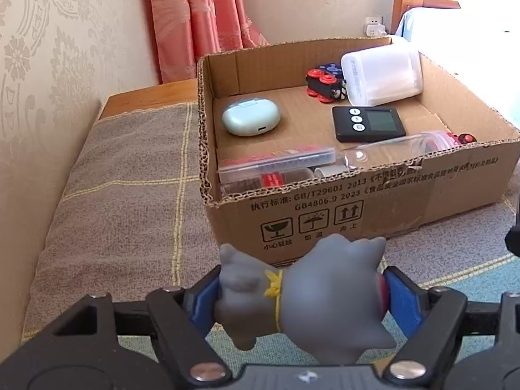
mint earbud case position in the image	[249, 118]
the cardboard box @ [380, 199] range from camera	225 mm.
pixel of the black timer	[368, 123]
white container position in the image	[380, 77]
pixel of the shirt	Shirt not found.
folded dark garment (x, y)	Folded dark garment not visible.
